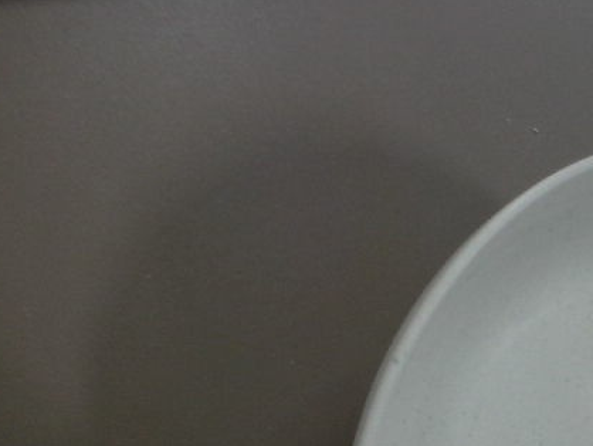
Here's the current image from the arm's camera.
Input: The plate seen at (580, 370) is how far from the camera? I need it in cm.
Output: About 20.2 cm
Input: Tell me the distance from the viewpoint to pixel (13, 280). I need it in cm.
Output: About 20.3 cm
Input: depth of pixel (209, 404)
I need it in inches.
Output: About 8.5 in
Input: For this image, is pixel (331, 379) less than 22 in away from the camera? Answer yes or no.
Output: Yes
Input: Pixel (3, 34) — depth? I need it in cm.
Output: About 21.6 cm
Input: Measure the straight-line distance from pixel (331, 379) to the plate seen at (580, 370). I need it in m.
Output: About 0.081 m
